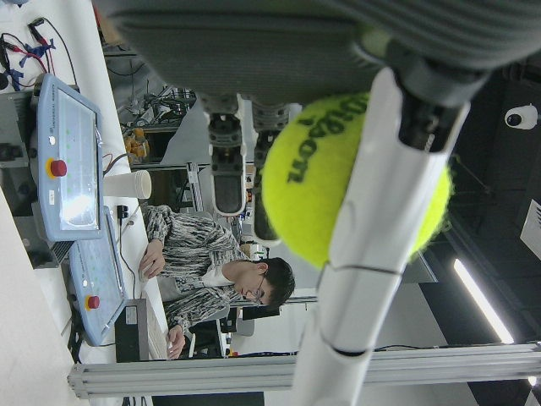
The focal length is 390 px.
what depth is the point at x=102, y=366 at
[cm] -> 73.1 cm
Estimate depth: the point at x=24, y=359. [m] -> 0.606 m
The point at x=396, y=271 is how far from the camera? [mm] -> 124 mm
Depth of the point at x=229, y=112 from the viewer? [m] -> 0.185 m
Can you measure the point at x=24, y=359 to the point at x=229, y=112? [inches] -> 24.7 in
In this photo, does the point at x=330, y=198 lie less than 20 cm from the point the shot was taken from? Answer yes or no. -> Yes
